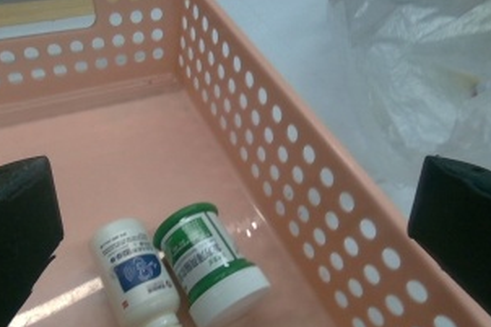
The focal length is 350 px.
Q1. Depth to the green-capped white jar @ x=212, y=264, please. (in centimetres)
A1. 16.5 centimetres

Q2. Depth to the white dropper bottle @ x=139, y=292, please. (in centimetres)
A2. 16.0 centimetres

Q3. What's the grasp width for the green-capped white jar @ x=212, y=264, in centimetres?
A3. 3.4 centimetres

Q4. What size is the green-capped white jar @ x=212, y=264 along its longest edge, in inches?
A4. 2.2 inches

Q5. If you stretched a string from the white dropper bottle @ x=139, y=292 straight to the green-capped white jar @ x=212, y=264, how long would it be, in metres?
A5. 0.035 metres

